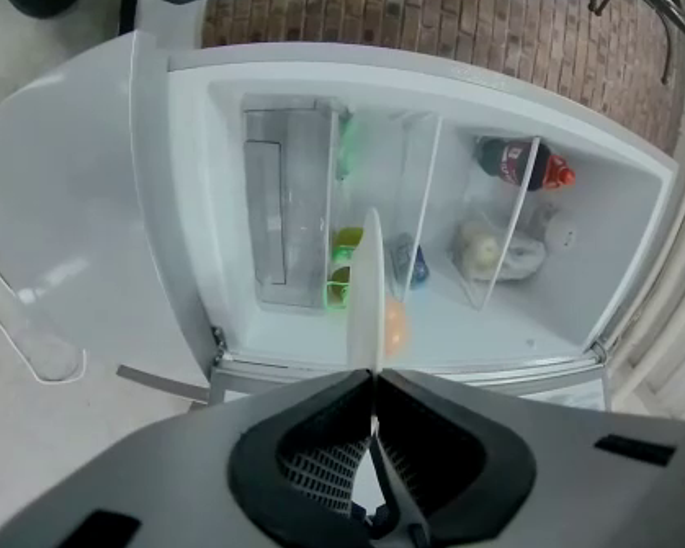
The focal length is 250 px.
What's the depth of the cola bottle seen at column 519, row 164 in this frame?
388 millimetres
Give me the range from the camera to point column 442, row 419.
68 millimetres
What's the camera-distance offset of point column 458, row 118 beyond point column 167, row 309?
80 millimetres
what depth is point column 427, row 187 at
380 millimetres
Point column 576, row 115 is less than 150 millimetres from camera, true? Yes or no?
No
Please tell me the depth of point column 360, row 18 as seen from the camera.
522 millimetres
